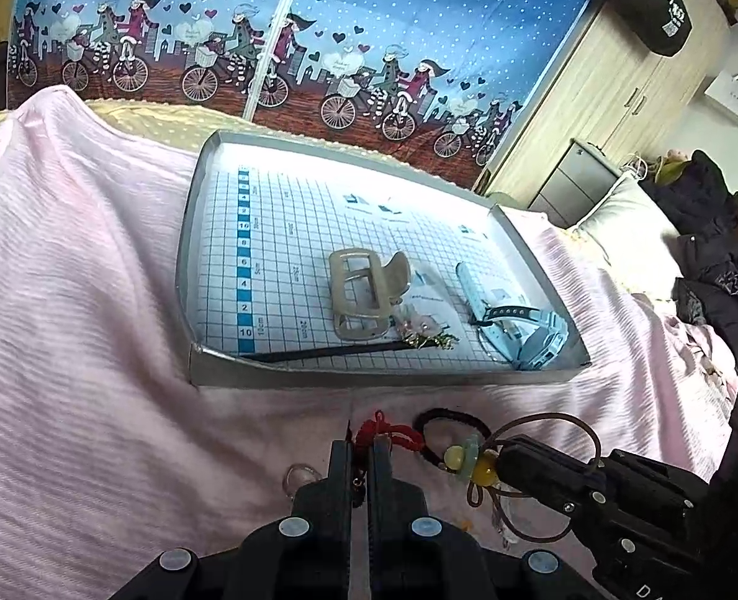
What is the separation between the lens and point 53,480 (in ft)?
0.33

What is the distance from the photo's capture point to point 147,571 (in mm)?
52

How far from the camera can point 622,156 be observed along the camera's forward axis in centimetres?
122.3

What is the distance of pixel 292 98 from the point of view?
867 millimetres

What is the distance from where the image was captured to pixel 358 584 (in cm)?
13.0

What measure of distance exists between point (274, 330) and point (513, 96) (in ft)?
3.68

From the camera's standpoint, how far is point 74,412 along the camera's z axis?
128 mm

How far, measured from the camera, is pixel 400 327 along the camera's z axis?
0.875ft

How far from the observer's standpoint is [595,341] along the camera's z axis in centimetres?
38.0

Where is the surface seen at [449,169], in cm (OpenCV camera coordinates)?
(25.9, -42.5, 116.7)

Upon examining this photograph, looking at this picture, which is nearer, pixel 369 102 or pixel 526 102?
pixel 369 102

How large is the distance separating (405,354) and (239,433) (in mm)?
129

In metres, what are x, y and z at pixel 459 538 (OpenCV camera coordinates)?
(0.020, 0.050, 0.068)

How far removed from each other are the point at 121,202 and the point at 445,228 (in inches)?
12.64

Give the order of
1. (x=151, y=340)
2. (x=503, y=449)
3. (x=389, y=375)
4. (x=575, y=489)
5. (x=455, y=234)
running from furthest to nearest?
1. (x=455, y=234)
2. (x=389, y=375)
3. (x=151, y=340)
4. (x=503, y=449)
5. (x=575, y=489)

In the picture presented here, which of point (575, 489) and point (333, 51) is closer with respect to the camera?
point (575, 489)

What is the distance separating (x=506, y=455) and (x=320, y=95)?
0.96m
